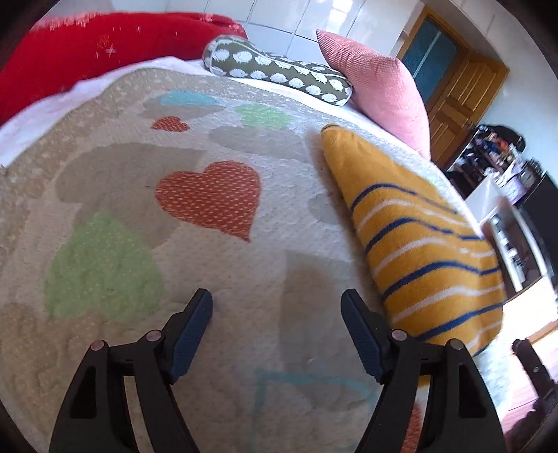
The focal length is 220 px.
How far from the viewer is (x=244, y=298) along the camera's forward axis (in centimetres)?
12.8

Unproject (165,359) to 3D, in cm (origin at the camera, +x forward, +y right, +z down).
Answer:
(6.2, -4.1, 4.6)

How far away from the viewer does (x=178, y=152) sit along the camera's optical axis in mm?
188

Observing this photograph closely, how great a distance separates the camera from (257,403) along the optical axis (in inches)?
3.53

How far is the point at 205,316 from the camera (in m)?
0.102

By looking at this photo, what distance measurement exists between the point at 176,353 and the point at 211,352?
0.042 meters

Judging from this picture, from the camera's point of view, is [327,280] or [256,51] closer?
[327,280]

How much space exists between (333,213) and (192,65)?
0.476 meters

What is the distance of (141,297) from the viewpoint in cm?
10.5

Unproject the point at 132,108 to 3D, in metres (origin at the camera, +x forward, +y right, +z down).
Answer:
(0.213, -0.205, -0.179)

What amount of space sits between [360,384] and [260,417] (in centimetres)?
6.9

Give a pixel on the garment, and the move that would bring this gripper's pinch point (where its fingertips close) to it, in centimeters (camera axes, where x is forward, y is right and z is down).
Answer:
(419,237), offset (0.2, 10.5, -3.2)

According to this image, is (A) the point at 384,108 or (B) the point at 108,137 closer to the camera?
(B) the point at 108,137

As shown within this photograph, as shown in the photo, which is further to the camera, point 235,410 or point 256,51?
point 256,51

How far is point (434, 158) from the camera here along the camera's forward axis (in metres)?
1.978

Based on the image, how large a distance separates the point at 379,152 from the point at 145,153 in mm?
274

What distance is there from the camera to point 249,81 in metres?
0.408

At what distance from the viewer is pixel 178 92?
0.884ft
